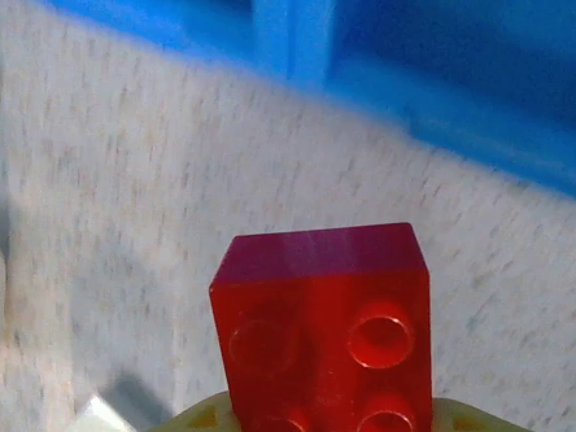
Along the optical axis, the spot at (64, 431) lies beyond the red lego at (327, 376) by 15.3 cm.
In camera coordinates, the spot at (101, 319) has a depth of 24.6 cm.
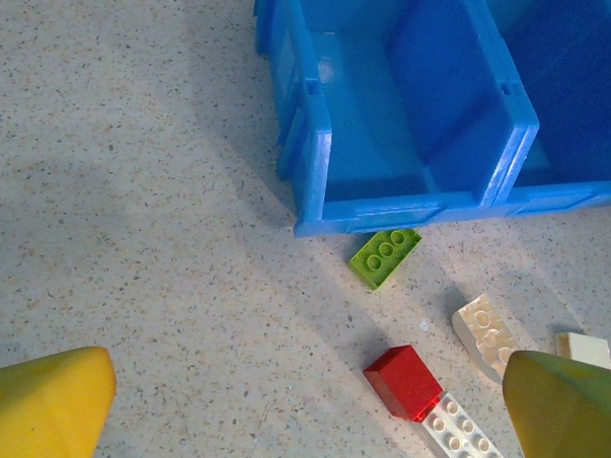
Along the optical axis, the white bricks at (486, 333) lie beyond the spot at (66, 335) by 4.8 cm.
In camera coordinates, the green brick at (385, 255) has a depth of 32.1 cm.
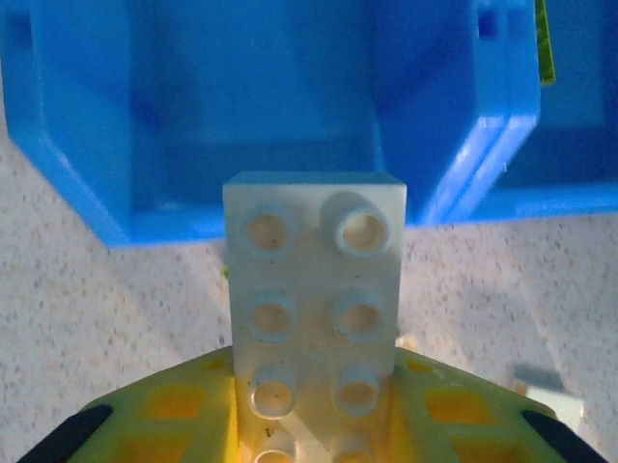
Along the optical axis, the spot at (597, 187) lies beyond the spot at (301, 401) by 11.2 cm.
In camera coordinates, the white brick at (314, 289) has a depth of 6.8 cm.
